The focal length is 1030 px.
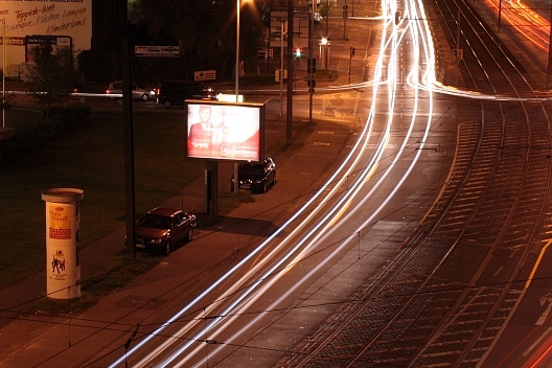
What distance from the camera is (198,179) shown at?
41.3 meters

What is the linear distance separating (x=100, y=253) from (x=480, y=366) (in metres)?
13.2

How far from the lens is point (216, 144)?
34.4 m

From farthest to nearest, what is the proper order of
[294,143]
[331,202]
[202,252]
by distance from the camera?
1. [294,143]
2. [331,202]
3. [202,252]

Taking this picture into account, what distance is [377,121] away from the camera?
177 feet

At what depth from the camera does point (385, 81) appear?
67.8m

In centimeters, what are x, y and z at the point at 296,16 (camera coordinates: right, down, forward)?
(133, -1106, 6757)

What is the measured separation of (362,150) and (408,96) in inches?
624

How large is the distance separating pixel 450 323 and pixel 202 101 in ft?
43.1

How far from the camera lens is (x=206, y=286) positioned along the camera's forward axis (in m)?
28.1

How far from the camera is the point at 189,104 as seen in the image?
34741 mm

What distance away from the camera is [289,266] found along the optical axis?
98.3 ft

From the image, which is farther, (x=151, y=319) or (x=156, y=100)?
(x=156, y=100)

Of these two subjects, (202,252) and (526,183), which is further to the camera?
(526,183)

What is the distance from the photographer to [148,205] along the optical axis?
1438 inches

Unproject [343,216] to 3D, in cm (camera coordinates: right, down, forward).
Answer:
(233, 114, 3555)

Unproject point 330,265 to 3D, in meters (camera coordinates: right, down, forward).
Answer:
(1.61, 2.36, 30.17)

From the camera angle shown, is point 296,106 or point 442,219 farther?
point 296,106

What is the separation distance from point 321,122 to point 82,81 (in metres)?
15.6

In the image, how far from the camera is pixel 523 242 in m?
32.1

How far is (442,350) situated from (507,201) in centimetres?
1532

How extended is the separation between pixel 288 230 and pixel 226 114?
435 cm

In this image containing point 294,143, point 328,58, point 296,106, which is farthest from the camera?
point 328,58
